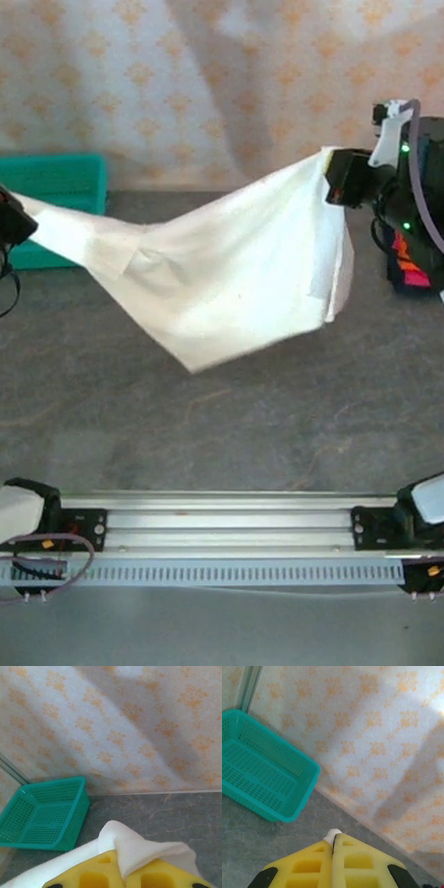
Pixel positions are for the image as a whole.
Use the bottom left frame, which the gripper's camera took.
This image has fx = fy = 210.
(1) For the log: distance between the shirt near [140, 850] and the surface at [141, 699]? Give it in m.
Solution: About 0.435 m, straight-line.
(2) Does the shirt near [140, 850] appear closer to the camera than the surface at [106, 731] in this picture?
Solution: Yep.
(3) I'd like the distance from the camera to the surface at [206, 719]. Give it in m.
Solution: About 0.444 m.
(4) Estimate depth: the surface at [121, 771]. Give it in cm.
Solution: 67.3 cm, roughly.
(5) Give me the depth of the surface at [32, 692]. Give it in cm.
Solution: 54.4 cm from the camera.
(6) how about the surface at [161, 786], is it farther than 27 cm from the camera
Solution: Yep.
